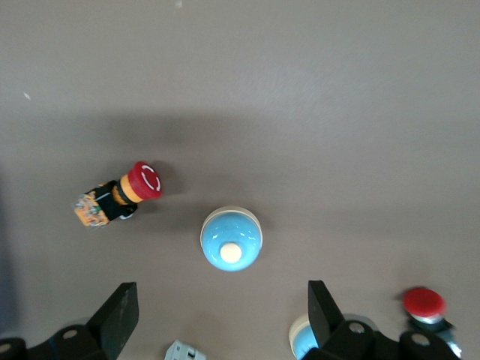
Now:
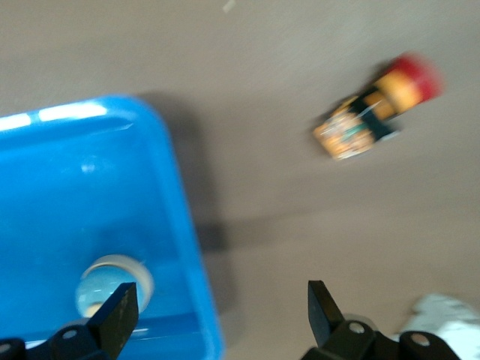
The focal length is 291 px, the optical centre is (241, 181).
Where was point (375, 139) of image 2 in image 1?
[109, 218]
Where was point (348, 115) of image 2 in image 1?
[91, 196]
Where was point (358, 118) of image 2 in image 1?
[96, 200]
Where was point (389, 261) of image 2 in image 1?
[145, 309]
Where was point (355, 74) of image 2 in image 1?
[119, 165]
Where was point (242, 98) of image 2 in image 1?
[34, 164]
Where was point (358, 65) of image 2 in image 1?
[121, 160]
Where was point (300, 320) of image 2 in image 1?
hidden
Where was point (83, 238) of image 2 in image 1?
out of view
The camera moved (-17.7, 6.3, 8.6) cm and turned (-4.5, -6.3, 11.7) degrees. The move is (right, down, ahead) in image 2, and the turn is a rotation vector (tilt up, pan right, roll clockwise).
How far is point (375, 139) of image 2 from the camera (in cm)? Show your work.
Same point in image 1: (109, 218)
Lens distortion: small
With the camera's turn undone = (109, 218) rotated by (4.5, 6.3, -11.7) degrees = (154, 216)
Parallax in x = 154 - 375 = -221 px
Pixels from centre = 154 - 241 = -87 px
Depth = (focal length * move right - pixels from centre * move ahead) / parallax = (291 * (-17.7) - (-87) * 8.6) / (-221) = (-5150.7 - (-748.2)) / (-221) = -4402.5 / (-221) = 19.9 cm
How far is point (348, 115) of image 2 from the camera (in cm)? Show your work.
Same point in image 1: (91, 196)
Lens distortion: small
With the camera's turn undone = (91, 196) rotated by (4.5, 6.3, -11.7) degrees = (133, 198)
Parallax in x = 133 - 348 = -215 px
Pixels from centre = 133 - 241 = -108 px
Depth = (focal length * move right - pixels from centre * move ahead) / parallax = (291 * (-17.7) - (-108) * 8.6) / (-215) = (-5150.7 - (-928.8)) / (-215) = -4221.9 / (-215) = 19.6 cm
